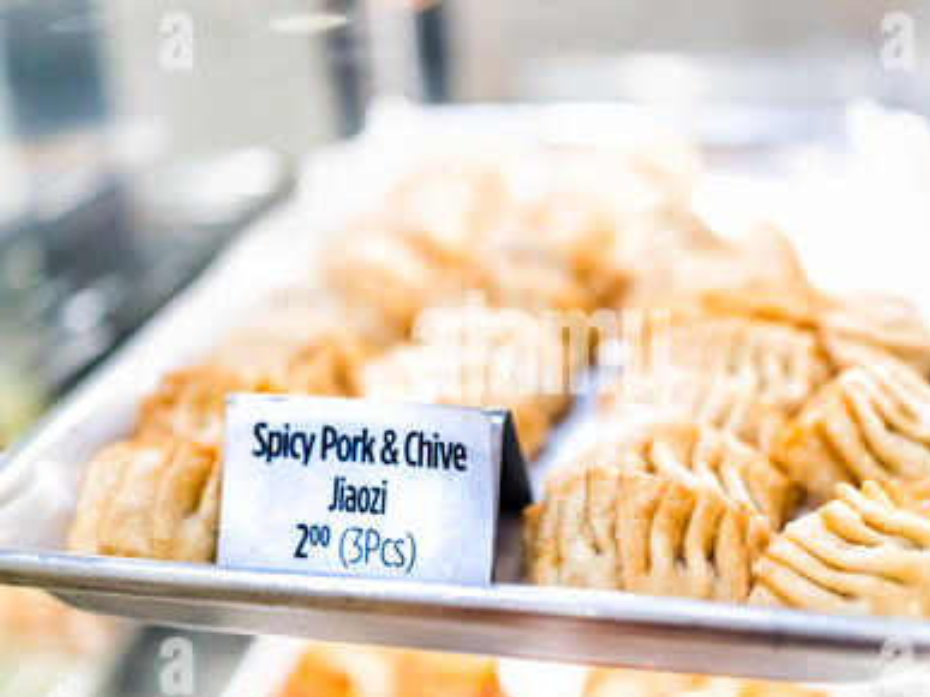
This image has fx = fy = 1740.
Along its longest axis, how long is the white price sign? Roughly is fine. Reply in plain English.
Around 8 centimeters long.
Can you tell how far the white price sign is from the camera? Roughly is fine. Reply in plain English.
Maybe 53 centimeters.
